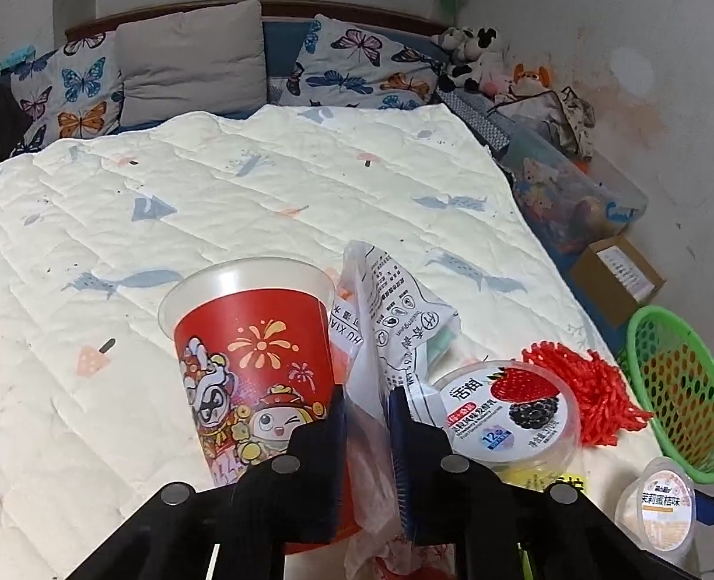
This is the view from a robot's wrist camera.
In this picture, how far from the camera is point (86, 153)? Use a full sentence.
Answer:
Along the camera's viewing axis, point (86, 153) is 13.5in out.
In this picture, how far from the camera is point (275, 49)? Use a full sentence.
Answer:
Along the camera's viewing axis, point (275, 49) is 47.5in out.
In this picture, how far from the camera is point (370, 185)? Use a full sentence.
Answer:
Along the camera's viewing axis, point (370, 185) is 14.3in out.
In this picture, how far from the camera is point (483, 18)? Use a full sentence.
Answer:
Along the camera's viewing axis, point (483, 18) is 52.5in out.
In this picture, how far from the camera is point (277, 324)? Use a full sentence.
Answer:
Along the camera's viewing axis, point (277, 324) is 5.5in out.
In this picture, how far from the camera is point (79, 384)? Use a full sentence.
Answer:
Along the camera's viewing axis, point (79, 384) is 6.7in out.
